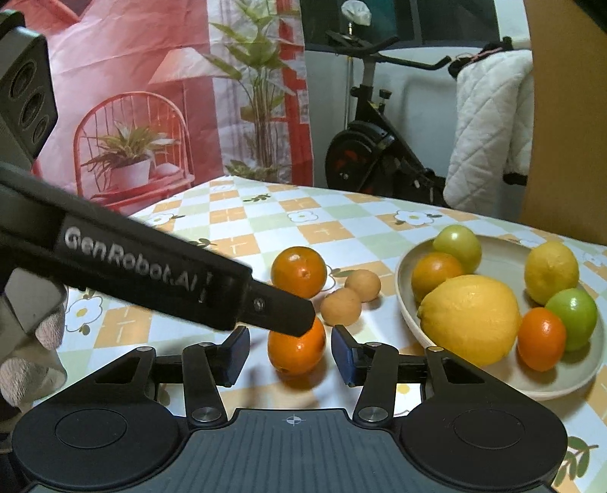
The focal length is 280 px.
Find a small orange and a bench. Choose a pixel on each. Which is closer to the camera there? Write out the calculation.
Small orange: pixel (297, 347), depth ~ 15.2 cm
Bench: pixel (242, 227), depth ~ 36.7 cm
Depths: 15.2 < 36.7
Closer: small orange
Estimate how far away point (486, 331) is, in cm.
12.1
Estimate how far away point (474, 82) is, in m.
0.535
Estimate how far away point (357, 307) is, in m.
0.192
